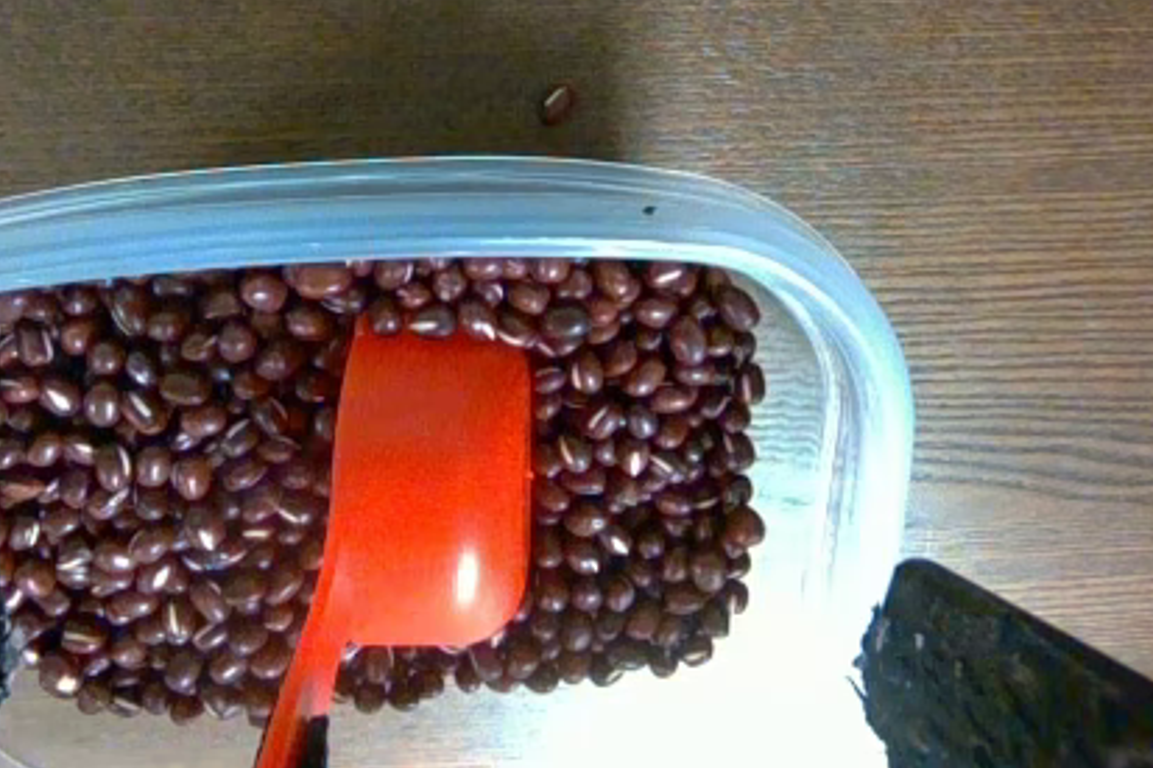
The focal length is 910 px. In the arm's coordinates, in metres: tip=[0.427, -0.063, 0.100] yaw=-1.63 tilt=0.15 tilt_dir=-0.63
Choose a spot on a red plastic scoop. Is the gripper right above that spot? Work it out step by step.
Red plastic scoop: at (431, 501)
Spot straight below the gripper: (426, 404)
Offset right in the image ≈ 0.000 m
Offset up in the image ≈ -0.013 m
Image right, in the arm's axes = (cos(yaw), sin(yaw)) = (cos(-1.63), sin(-1.63)) = (-0.059, -0.998)
Image up, in the arm's axes = (-sin(yaw), cos(yaw)) = (0.998, -0.059)
Move = offset right × image right + offset up × image up = 0.000 × (-0.059, -0.998) + (-0.013) × (0.998, -0.059) = (-0.013, 0.001) m
Goal = tip + move = (0.427, -0.063) + (-0.013, 0.001) = (0.414, -0.062) m
Distance to move = √((-0.013)² + 0.001²) = 0.013 m
Lined up (within 0.02 m)? 0.013 < 0.02, so yes
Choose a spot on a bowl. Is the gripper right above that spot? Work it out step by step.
Bowl: at (746, 710)
Spot straight below the gripper: (426, 404)
Offset right in the image ≈ 0.090 m
Offset up in the image ≈ -0.125 m
Image right, in the arm's axes = (cos(yaw), sin(yaw)) = (cos(-1.63), sin(-1.63)) = (-0.059, -0.998)
Image up, in the arm's axes = (-sin(yaw), cos(yaw)) = (0.998, -0.059)
Move = offset right × image right + offset up × image up = 0.090 × (-0.059, -0.998) + (-0.125) × (0.998, -0.059) = (-0.130, -0.082) m
Goal = tip + move = (0.427, -0.063) + (-0.130, -0.082) = (0.297, -0.145) m
Distance to move = √((-0.130)² + (-0.082)²) = 0.154 m
Lined up (within 0.02 m)? 0.154 ≥ 0.02, so no
